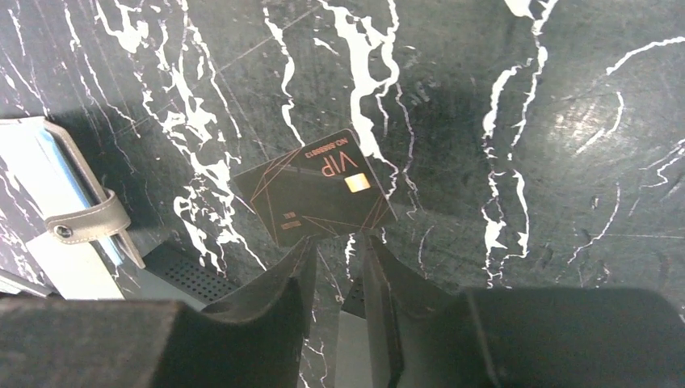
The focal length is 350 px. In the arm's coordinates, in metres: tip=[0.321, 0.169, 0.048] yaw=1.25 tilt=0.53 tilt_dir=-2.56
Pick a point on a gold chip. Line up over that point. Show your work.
Gold chip: at (358, 182)
Where the gripper would land: (367, 202)
Gap right in the image ~ -0.006 m
Gap up in the image ~ 0.011 m
Image right, in the arm's axes = (cos(yaw), sin(yaw)) = (cos(1.25), sin(1.25)) = (0.315, 0.949)
Image up, in the arm's axes = (-sin(yaw), cos(yaw)) = (-0.949, 0.315)
Move = gap right * image right + gap up * image up = -0.006 * (0.315, 0.949) + 0.011 * (-0.949, 0.315) = (-0.012, -0.002) m
New position = tip + move = (0.321, 0.169) + (-0.012, -0.002) = (0.309, 0.167) m
Length of the move = sqrt((-0.012)**2 + (-0.002)**2) = 0.012 m
Lined up before moving (within 0.02 m)? 0.012 < 0.02, so yes
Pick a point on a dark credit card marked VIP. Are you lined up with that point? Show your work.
Dark credit card marked VIP: at (313, 193)
Where the gripper would land: (367, 202)
Gap right in the image ~ -0.031 m
Gap up in the image ~ -0.002 m
Image right, in the arm's axes = (cos(yaw), sin(yaw)) = (cos(1.25), sin(1.25)) = (0.315, 0.949)
Image up, in the arm's axes = (-sin(yaw), cos(yaw)) = (-0.949, 0.315)
Move = gap right * image right + gap up * image up = -0.031 * (0.315, 0.949) + (-0.002) * (-0.949, 0.315) = (-0.008, -0.030) m
New position = tip + move = (0.321, 0.169) + (-0.008, -0.030) = (0.313, 0.139) m
Length of the move = sqrt((-0.008)**2 + (-0.030)**2) = 0.031 m
Lined up (within 0.02 m)? 0.031 >= 0.02, so no
